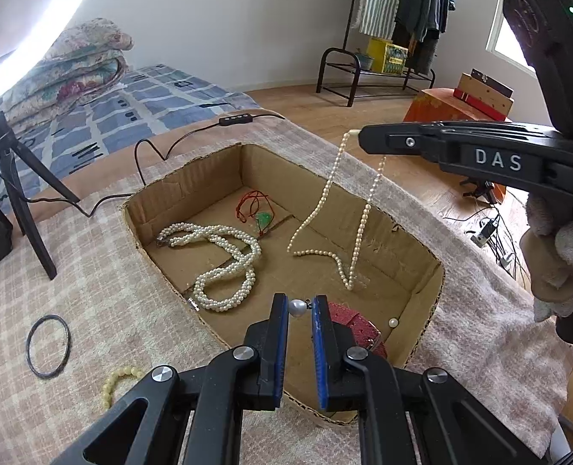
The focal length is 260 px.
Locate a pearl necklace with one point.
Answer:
(357, 239)

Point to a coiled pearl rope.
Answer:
(229, 271)

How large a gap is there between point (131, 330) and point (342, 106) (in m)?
1.745

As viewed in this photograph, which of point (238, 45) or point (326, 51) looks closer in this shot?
point (238, 45)

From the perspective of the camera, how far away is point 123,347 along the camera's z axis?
17.9 cm

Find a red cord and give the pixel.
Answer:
[250,205]

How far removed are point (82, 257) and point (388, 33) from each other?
2.245 m

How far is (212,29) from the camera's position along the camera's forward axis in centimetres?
116.4

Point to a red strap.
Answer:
[357, 324]

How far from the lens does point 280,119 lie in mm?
518

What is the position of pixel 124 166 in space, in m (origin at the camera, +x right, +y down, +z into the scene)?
(-0.262, -0.106, 0.356)

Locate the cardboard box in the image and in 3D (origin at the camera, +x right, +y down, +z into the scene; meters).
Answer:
[220,167], at (-0.076, -0.075, 0.291)

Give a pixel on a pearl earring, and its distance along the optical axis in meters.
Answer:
(297, 307), 0.117 meters

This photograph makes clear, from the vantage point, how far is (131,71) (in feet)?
3.298

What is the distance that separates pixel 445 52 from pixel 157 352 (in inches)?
128.03

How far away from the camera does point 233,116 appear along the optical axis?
0.484 m

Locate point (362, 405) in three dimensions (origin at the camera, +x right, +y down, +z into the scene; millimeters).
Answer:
(21, 50, 61)

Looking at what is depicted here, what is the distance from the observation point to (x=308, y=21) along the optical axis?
1.474 m

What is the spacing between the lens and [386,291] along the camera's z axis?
239 mm

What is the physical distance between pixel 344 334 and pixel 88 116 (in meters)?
0.883

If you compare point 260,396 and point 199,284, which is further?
point 199,284

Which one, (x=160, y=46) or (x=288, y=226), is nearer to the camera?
(x=288, y=226)

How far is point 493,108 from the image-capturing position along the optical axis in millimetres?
1161
